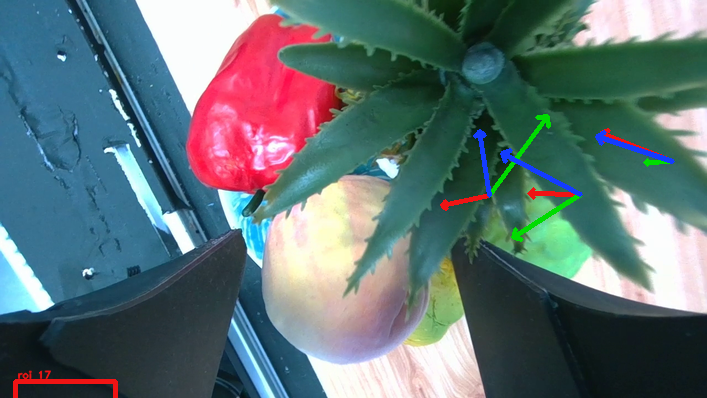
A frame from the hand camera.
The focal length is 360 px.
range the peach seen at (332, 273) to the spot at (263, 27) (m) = 0.117
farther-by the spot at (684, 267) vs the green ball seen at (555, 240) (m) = 0.098
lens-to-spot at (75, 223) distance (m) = 0.248
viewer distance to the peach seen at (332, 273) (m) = 0.114
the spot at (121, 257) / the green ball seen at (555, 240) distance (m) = 0.275
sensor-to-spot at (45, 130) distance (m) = 0.235
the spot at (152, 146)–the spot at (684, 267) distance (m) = 0.395
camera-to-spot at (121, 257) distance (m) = 0.253
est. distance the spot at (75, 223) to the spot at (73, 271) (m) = 0.037
